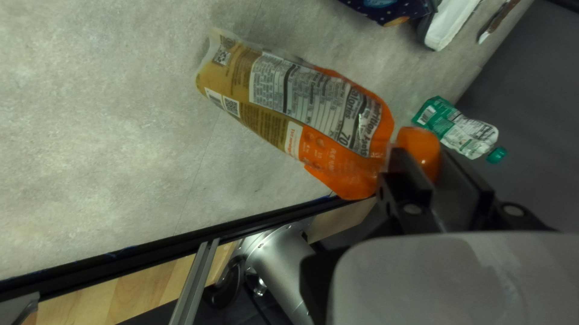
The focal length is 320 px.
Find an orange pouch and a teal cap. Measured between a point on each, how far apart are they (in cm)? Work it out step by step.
Orange pouch: at (308, 109), depth ≈ 17.2 cm
Teal cap: at (497, 153), depth ≈ 52.9 cm
Offset across the image ≈ 33.2 cm
Depth offset = 52.9 - 17.2 = 35.7 cm
Straight-line distance = √(offset across the image² + depth offset²) = √(33.2² + 35.7²) = 48.8 cm
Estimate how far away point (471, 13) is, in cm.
47.2
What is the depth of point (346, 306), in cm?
6.9
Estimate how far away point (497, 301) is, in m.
0.066
